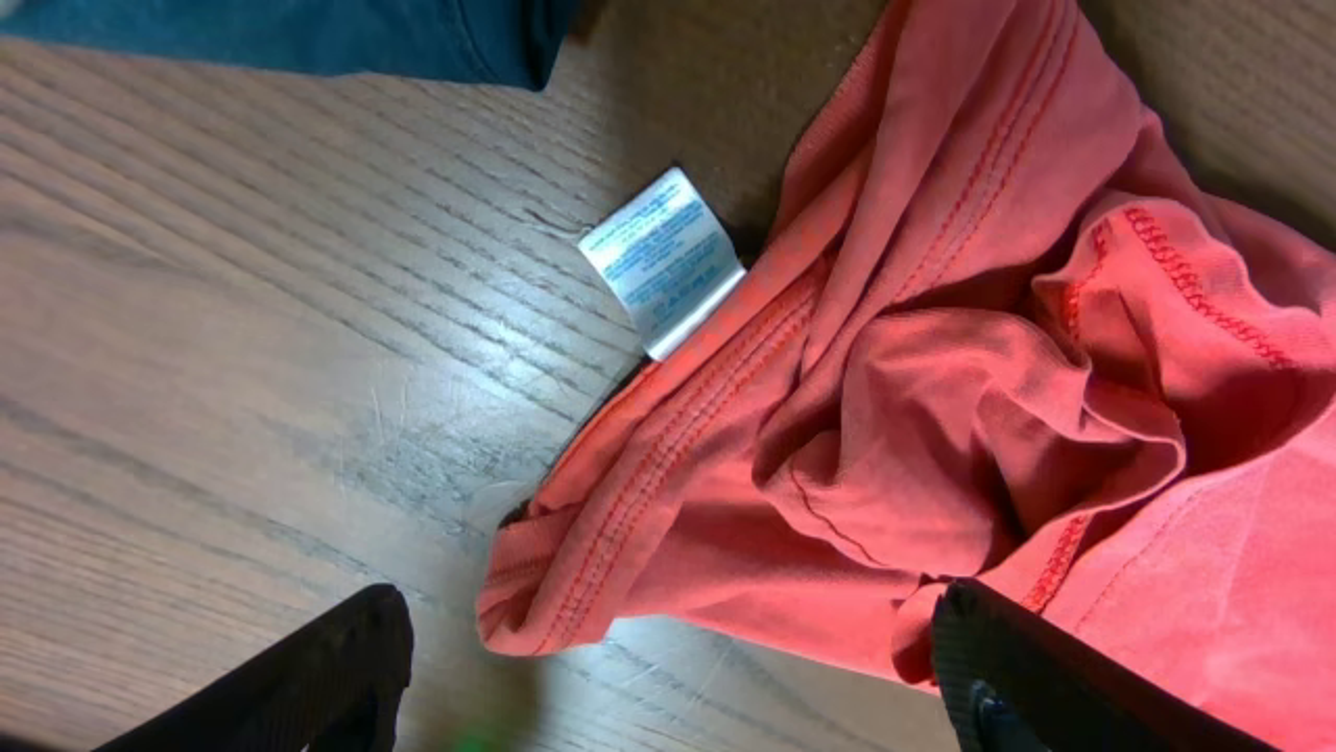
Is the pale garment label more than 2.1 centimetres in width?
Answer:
yes
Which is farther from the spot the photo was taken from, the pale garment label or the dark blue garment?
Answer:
the pale garment label
